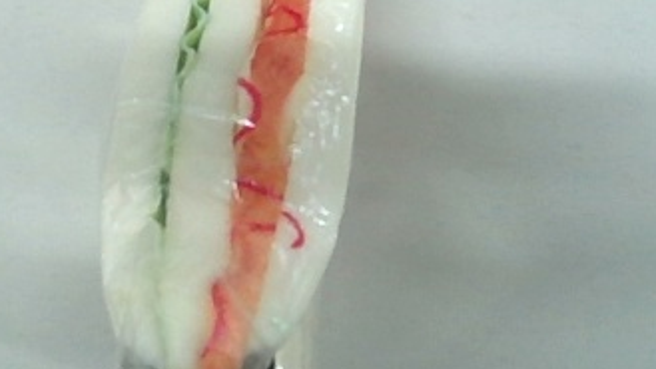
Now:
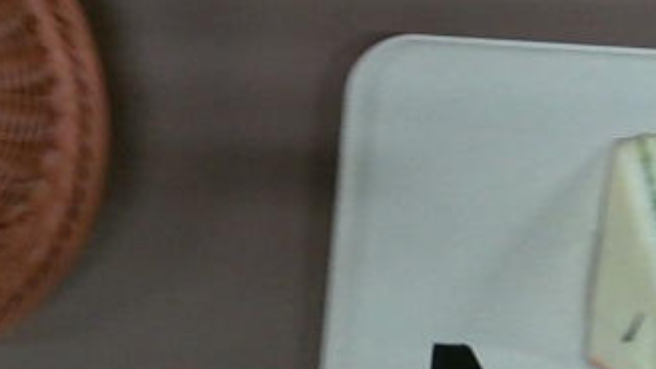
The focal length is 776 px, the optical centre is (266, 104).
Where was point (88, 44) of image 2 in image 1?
out of view
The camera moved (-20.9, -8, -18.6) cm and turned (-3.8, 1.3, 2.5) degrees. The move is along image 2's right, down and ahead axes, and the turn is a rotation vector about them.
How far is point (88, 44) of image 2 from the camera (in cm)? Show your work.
In image 1: out of view, so can't triangulate
Estimated depth ≈ 35.4 cm
